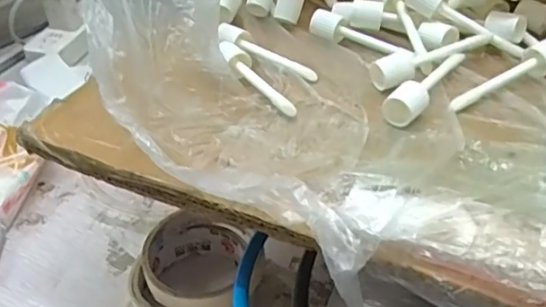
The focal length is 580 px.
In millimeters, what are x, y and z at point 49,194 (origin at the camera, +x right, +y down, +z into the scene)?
(-201, 37, 521)

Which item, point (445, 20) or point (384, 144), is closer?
point (384, 144)

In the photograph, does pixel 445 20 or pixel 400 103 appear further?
pixel 445 20

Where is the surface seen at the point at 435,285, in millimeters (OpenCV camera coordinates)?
(64, 52, 229)

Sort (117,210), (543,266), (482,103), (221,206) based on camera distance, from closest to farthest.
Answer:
(543,266)
(221,206)
(482,103)
(117,210)

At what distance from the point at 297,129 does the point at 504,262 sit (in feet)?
0.452

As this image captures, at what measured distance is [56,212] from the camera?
50.2 cm

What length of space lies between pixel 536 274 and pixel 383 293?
0.067 metres

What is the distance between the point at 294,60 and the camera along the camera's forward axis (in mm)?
373

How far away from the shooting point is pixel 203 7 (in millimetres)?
344

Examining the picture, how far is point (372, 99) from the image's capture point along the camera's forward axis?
1.097ft

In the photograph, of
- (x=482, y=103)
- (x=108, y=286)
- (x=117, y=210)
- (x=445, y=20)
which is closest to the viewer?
(x=482, y=103)

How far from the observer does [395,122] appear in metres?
0.312

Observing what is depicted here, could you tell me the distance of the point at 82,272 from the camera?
445mm

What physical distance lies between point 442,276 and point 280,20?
25.1 cm

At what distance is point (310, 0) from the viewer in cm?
43.6

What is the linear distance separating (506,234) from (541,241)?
0.042 ft

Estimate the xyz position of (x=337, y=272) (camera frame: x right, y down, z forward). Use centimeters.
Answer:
(2.5, 4.6, 22.6)

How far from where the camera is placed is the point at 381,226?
0.228m

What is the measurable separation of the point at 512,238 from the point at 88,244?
348 mm

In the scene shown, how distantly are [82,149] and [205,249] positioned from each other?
0.156 meters

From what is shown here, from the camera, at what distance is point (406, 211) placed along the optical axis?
241mm

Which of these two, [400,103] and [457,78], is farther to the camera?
[457,78]
